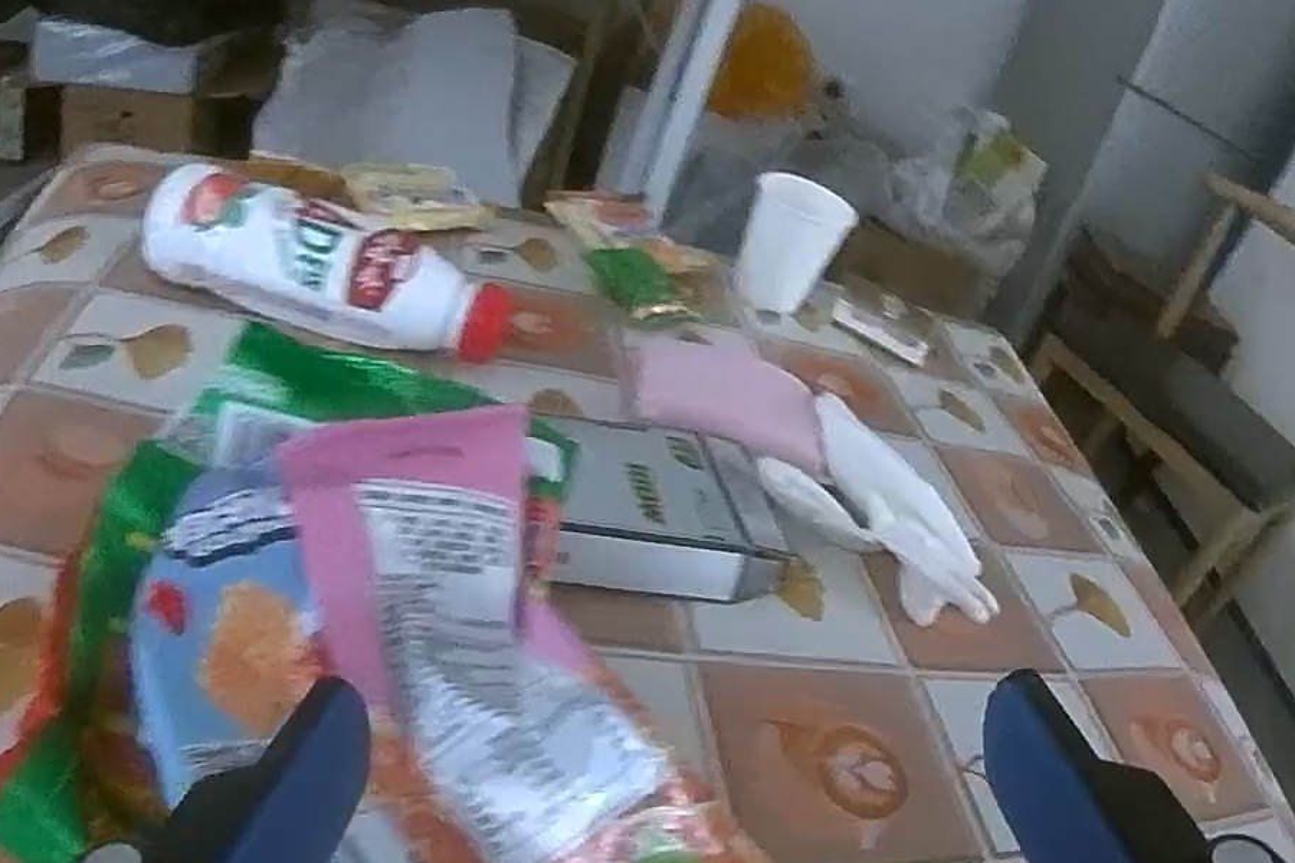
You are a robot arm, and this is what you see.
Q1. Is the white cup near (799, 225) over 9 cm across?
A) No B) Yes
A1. A

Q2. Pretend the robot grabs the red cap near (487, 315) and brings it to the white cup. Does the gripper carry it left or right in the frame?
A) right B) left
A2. A

